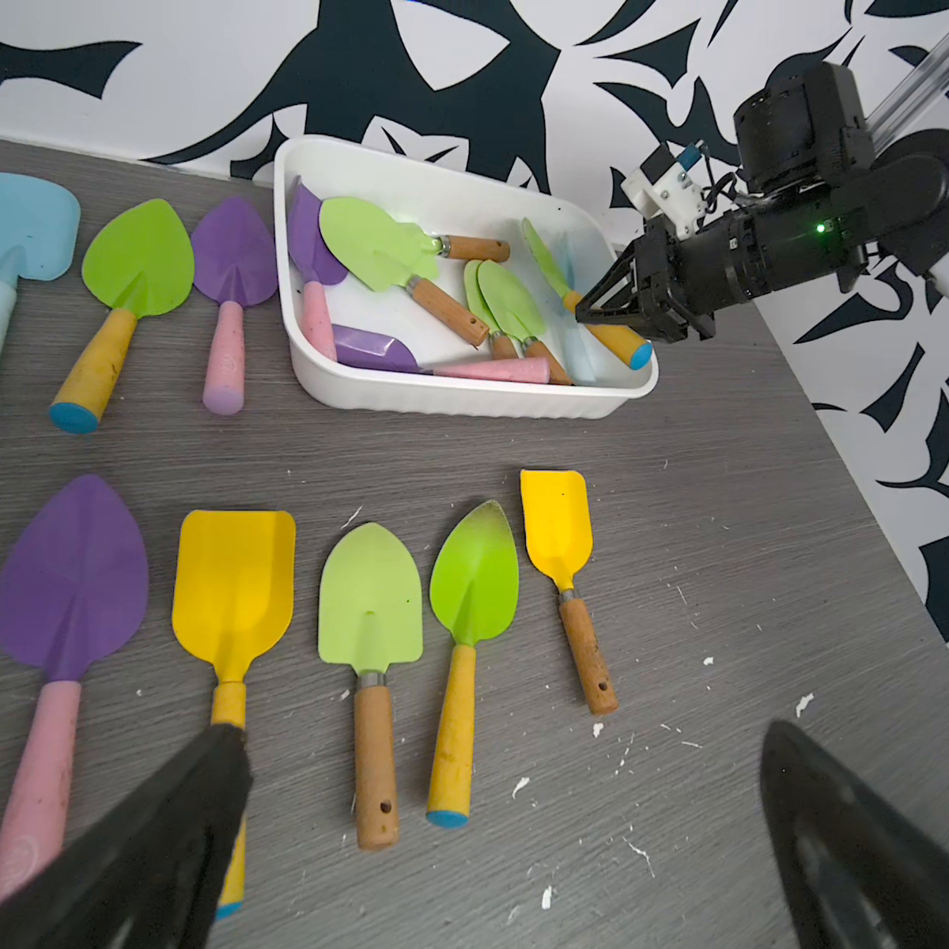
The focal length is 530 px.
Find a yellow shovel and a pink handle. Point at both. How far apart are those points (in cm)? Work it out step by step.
Yellow shovel: pixel (231, 618), depth ~ 32.5 cm
Pink handle: pixel (30, 838), depth ~ 23.9 cm
Gap across the image ~ 8.4 cm
Depth gap = 32.5 - 23.9 = 8.6 cm
Straight-line distance = sqrt(gap across the image**2 + depth gap**2) = sqrt(8.4**2 + 8.6**2) = 12.0 cm
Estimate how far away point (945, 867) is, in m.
0.064
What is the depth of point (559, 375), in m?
0.530
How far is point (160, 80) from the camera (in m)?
0.454
